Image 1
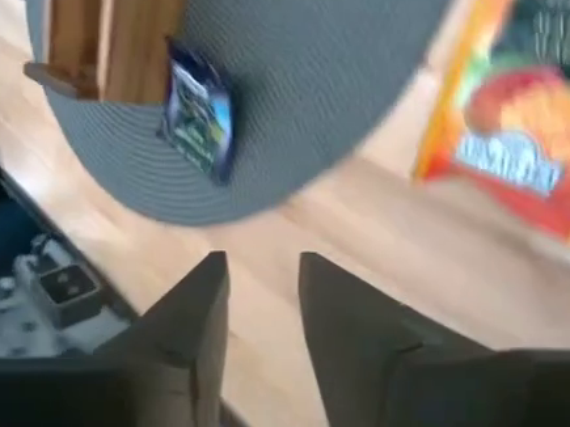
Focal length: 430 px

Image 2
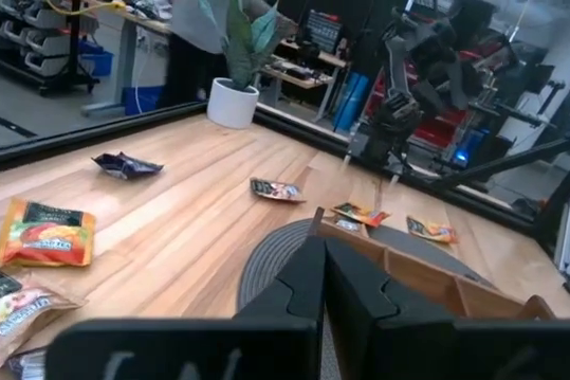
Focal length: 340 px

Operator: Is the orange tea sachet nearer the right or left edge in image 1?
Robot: right
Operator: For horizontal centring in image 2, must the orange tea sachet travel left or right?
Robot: right
